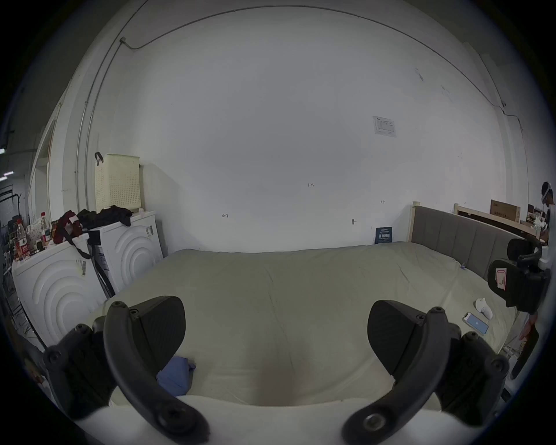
What's the camera depth reading for the spot at (200,121)?
[A] 1028 mm [B] 475 mm
A
Is the spot at (390,229) at a shallower depth than the spot at (305,108)?
[A] Yes [B] No
B
The spot at (248,164) is how far from the camera?
[A] 2357 mm [B] 1105 mm [C] 518 mm
B
Is the spot at (188,207) less than 2000 mm from the camera?
[A] Yes [B] No
A
How far away from the viewer does the spot at (402,157) sit?
[A] 1058 mm [B] 642 mm
A
From this vantage point, how far off is the spot at (250,84)?
[A] 459 mm [B] 4207 mm [C] 960 mm [D] 2010 mm
C
The spot at (305,108) to the spot at (200,121), how far?
[A] 808 mm [B] 1632 mm
A
